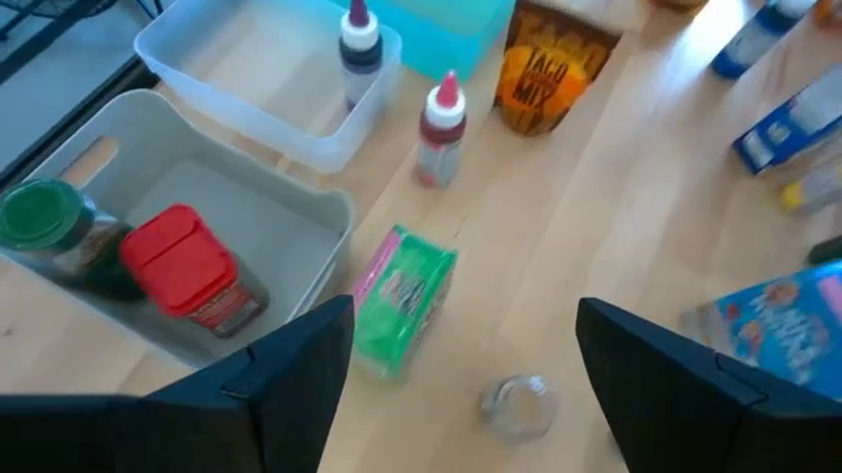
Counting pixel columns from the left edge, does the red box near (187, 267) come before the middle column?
yes
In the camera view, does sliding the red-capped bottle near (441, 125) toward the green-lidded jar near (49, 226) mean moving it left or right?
left
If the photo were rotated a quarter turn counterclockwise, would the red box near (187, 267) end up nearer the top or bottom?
bottom
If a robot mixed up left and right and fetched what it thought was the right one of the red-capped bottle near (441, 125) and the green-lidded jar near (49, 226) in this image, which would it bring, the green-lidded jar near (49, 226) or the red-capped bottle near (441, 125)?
the green-lidded jar
